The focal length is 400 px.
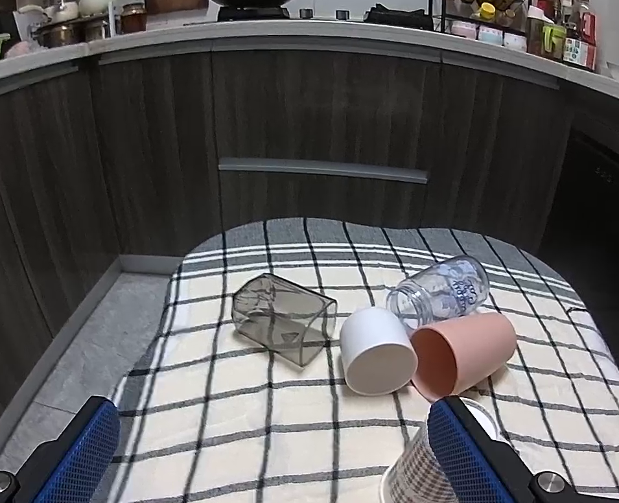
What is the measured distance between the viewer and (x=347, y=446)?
0.311 metres

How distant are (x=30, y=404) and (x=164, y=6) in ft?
4.930

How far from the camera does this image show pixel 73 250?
100.6cm

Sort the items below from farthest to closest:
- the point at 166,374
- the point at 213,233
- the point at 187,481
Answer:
1. the point at 213,233
2. the point at 166,374
3. the point at 187,481

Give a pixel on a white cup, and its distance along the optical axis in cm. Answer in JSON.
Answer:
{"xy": [376, 352], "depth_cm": 33.6}

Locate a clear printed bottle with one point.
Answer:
(441,291)

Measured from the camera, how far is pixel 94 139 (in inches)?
41.48

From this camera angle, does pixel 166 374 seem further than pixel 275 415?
Yes

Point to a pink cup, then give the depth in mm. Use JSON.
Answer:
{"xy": [463, 356], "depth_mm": 326}

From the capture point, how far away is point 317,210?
3.817 ft

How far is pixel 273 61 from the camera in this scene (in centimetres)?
95.3

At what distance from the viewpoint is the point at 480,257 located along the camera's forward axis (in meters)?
0.598

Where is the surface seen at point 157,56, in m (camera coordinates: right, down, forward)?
(-0.399, -0.546, 0.945)

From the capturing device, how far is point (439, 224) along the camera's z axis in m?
1.154

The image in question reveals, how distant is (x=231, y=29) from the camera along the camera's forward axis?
0.890 metres

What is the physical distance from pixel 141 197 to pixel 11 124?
0.525 metres

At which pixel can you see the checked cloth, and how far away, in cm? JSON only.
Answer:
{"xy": [253, 472], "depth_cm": 28.3}

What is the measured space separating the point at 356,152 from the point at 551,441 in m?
0.891

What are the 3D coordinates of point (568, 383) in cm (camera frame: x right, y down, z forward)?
(30.3, 14.2, 37.3)

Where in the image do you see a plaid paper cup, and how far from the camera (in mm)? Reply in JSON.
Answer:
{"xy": [421, 489], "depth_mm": 225}

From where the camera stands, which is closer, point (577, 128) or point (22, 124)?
point (22, 124)

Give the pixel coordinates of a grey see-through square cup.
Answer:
(282, 320)

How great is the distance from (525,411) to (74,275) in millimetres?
1133
